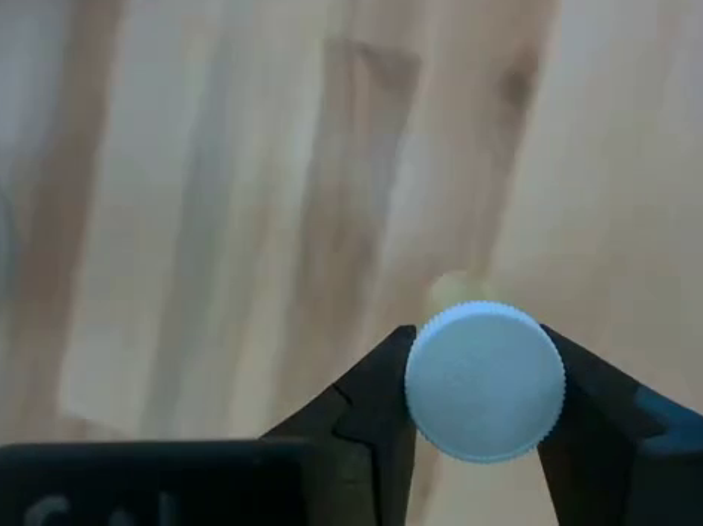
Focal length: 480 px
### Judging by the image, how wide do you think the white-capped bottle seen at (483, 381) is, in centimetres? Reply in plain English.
Side to side, the width of the white-capped bottle seen at (483, 381) is about 2.7 cm.

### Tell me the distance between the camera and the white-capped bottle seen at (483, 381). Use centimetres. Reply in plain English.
Seen from the camera, the white-capped bottle seen at (483, 381) lies at a depth of 7.8 cm.

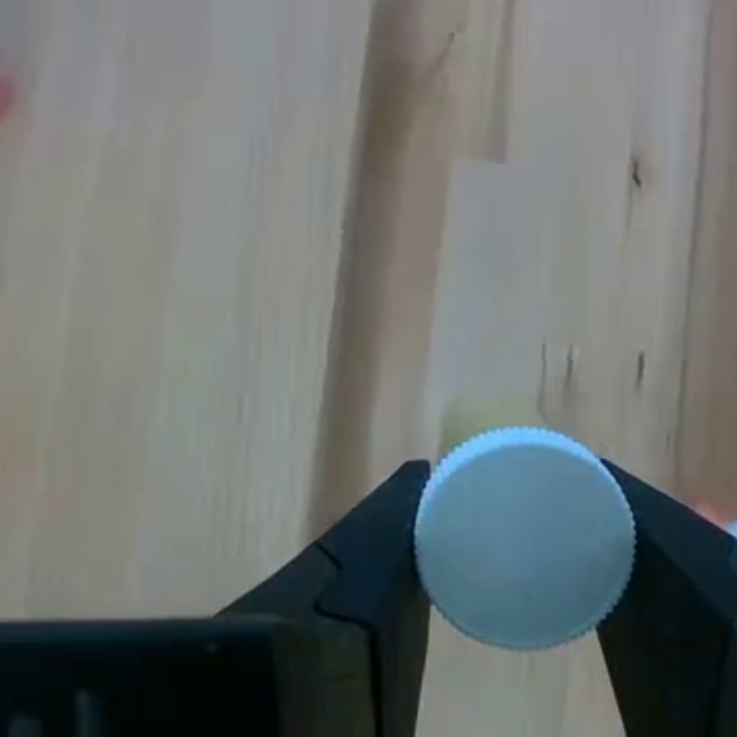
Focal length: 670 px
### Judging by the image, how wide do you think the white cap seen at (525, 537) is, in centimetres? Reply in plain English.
Side to side, the width of the white cap seen at (525, 537) is about 2.6 cm.

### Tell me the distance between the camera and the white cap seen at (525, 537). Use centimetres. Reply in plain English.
Seen from the camera, the white cap seen at (525, 537) lies at a depth of 7.9 cm.

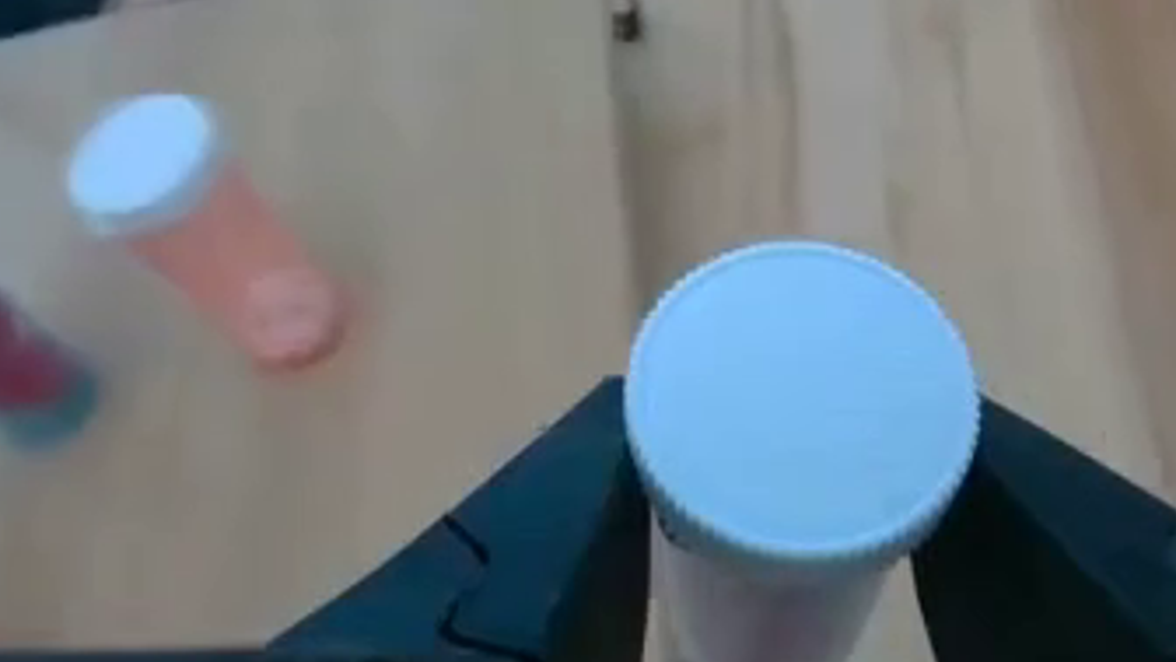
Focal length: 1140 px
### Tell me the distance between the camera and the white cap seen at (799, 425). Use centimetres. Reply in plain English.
Seen from the camera, the white cap seen at (799, 425) lies at a depth of 8.4 cm.

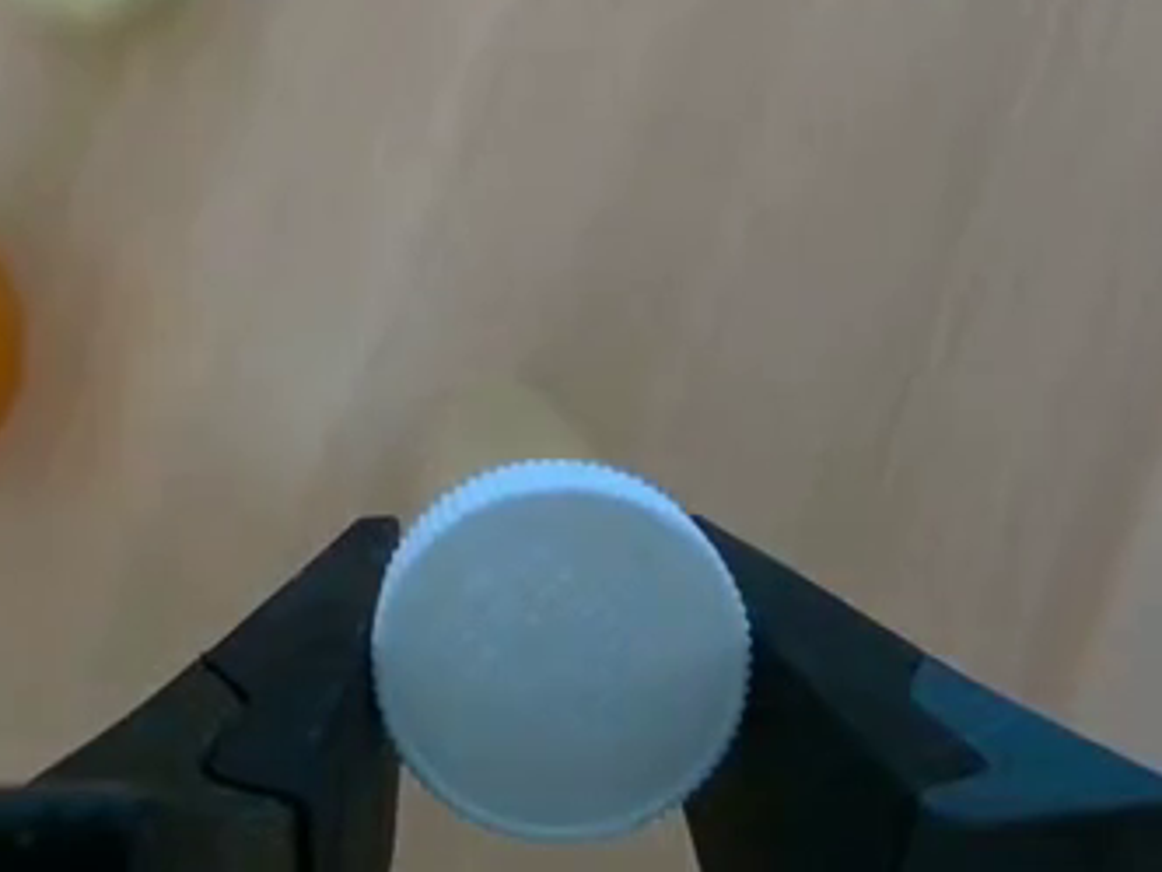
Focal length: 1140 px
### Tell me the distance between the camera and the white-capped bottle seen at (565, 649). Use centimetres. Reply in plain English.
Seen from the camera, the white-capped bottle seen at (565, 649) lies at a depth of 7.8 cm.

